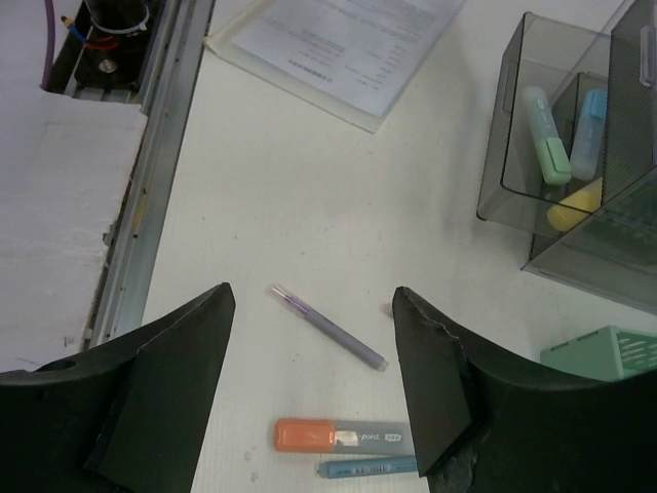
If the camera had to face away from the green highlighter near column 552, row 158, which way would it rotate, right or left? Format: JSON -> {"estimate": "left"}
Taking the green highlighter near column 552, row 158 as zero, is the gripper's sideways error toward the camera's right or left? Format: JSON -> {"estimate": "left"}
If this photo were flipped upside down, would the orange highlighter near column 295, row 435 appear above the green highlighter near column 552, row 158? Format: JSON -> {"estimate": "yes"}
